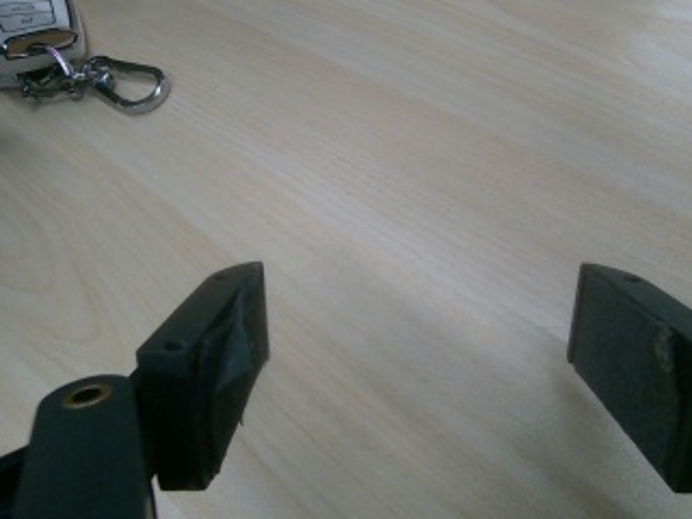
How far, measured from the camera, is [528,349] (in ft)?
0.40

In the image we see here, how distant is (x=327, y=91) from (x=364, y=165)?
0.126 ft

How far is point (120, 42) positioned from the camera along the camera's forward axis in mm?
222

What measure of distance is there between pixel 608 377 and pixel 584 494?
0.04m

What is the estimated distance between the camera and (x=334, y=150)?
0.539 feet

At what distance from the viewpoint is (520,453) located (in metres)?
0.11

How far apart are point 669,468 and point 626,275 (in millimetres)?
32

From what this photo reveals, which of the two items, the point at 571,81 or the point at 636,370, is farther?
the point at 571,81

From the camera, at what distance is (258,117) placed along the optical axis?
18.0 cm

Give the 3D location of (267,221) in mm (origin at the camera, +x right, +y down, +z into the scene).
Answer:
(-26, -13, 158)

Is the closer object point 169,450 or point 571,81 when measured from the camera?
point 169,450

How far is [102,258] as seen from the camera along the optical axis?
6.67 inches

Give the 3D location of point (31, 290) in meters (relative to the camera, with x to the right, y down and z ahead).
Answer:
(-0.110, 0.011, 0.171)

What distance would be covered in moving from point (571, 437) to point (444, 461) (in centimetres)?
3.1

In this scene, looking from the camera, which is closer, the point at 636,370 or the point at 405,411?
the point at 636,370

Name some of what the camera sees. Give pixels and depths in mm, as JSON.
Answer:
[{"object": "fob", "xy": [24, 24], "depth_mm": 206}]

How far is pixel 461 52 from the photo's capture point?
169 mm

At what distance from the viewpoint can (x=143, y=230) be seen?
170 millimetres
